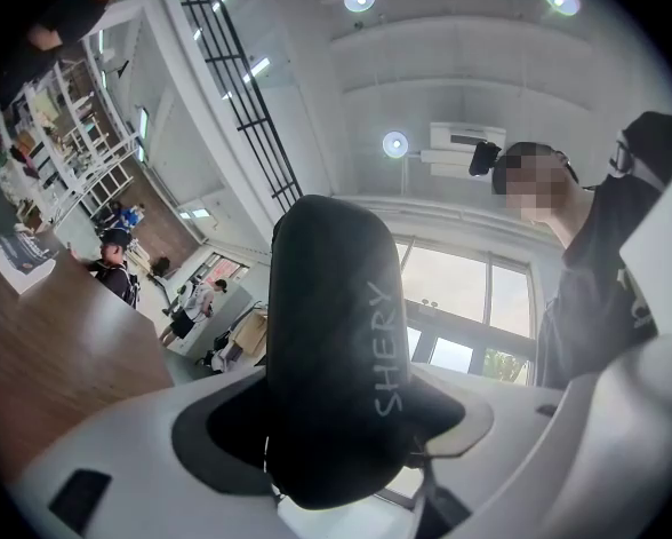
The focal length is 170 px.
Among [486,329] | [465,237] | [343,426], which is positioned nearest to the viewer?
[343,426]

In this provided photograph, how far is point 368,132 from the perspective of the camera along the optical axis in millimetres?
3570

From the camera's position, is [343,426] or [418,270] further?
[418,270]

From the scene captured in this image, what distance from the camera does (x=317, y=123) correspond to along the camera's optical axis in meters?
3.374

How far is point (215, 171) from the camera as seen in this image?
2123 millimetres

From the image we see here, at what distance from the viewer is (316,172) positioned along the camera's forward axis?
12.823 ft

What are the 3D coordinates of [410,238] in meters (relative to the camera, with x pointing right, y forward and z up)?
(1.772, 3.909, 0.746)

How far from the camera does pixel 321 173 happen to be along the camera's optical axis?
4.066 metres

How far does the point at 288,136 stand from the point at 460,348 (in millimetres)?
4889

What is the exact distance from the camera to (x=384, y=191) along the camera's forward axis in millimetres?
4563

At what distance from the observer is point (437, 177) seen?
3310 millimetres

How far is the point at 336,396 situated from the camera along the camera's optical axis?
6.7cm

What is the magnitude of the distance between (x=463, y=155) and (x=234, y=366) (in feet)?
18.449

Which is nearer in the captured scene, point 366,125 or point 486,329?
point 486,329

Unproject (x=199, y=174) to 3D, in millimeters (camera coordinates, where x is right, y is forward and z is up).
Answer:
(-3019, 3034, 2153)

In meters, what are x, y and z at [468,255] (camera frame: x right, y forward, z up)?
(2.851, 3.224, 0.330)

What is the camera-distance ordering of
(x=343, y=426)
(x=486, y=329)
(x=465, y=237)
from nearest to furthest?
(x=343, y=426), (x=486, y=329), (x=465, y=237)

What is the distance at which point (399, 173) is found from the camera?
3.929 meters

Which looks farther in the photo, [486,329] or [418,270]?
[418,270]

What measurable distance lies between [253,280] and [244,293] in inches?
24.73

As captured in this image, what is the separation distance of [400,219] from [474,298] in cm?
232.7

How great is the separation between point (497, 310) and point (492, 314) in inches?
7.53

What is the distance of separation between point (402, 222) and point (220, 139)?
12.394ft
